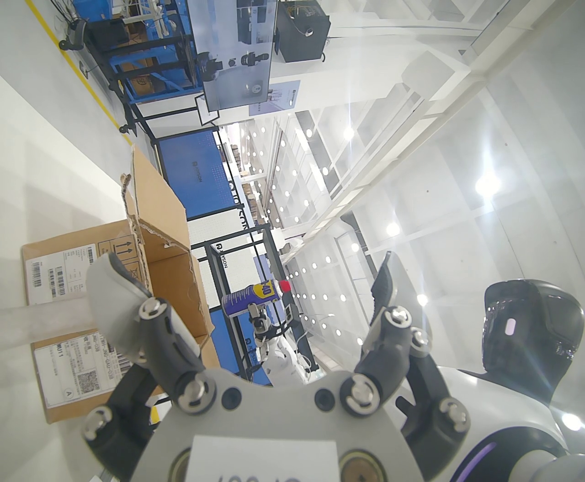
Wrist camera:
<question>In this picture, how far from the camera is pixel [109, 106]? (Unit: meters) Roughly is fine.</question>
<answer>2.31 meters</answer>
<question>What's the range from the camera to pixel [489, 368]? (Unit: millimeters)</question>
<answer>443 millimeters</answer>
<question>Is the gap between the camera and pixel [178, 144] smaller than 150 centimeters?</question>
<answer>no</answer>
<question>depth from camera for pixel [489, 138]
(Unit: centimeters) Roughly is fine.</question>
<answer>410 centimeters</answer>
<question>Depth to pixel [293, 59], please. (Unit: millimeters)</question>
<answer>3211 millimeters</answer>
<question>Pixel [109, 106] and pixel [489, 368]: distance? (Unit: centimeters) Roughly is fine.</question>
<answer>353 centimeters</answer>
